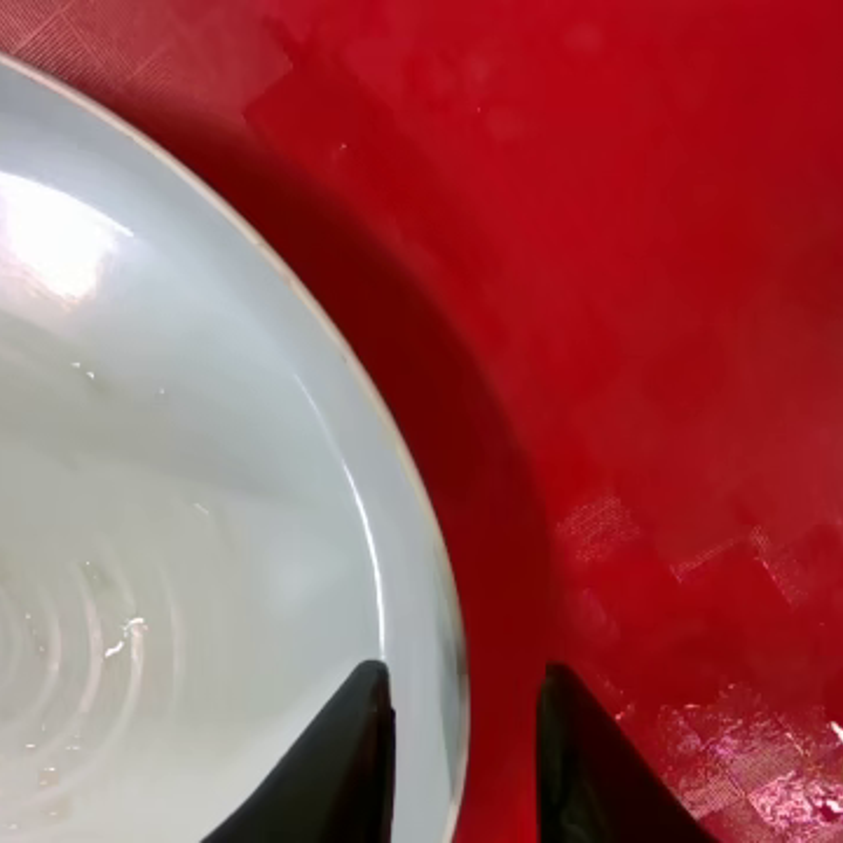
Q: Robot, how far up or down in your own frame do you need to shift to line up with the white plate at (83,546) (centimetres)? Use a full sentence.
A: In the tool frame, the up-or-down offset from the tool line to the white plate at (83,546) is 0.2 cm up.
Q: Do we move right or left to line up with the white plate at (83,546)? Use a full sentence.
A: The side of the gripper that the white plate at (83,546) is on is the left.
